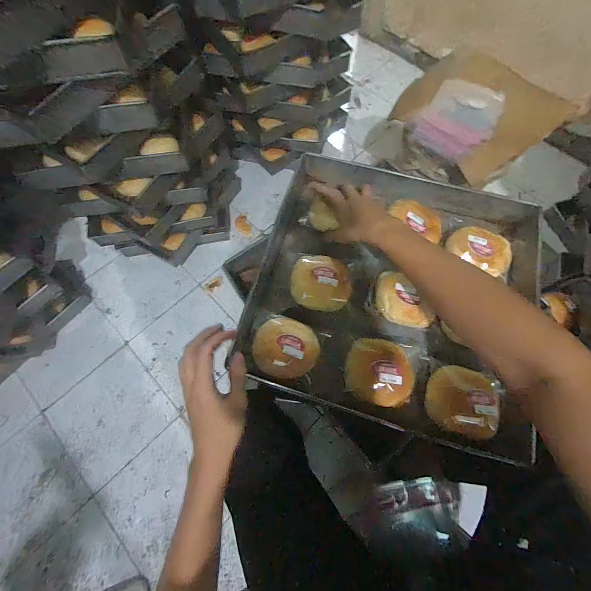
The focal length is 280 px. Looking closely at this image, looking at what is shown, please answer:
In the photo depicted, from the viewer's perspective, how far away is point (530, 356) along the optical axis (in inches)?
9.65

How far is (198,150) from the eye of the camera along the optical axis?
2.729 ft

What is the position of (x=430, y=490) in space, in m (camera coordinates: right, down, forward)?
(0.221, 0.321, 0.468)

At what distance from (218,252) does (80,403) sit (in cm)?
61.6

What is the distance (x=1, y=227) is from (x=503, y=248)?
3.686 ft

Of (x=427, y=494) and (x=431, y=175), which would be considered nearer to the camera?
(x=427, y=494)

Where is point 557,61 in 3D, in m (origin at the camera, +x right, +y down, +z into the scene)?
(0.955, -0.855, 1.040)

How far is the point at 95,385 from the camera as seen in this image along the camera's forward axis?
2.762 ft

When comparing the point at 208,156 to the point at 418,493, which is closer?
the point at 418,493

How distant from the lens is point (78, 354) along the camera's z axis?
2.880 feet

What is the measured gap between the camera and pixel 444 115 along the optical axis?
25.43 inches

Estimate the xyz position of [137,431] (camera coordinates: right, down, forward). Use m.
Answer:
(-0.446, 0.384, 0.803)

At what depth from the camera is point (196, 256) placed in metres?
1.011

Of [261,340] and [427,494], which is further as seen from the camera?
[427,494]

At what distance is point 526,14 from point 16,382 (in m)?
2.069

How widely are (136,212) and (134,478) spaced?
70.5 centimetres

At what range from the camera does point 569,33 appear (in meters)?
0.978

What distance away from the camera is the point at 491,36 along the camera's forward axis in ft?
3.703

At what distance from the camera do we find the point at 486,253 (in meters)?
0.460

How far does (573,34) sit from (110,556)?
208.1 centimetres

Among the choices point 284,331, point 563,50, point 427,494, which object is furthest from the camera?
point 563,50

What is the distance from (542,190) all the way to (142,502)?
1.786m

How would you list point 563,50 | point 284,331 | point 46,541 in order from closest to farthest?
point 284,331
point 46,541
point 563,50
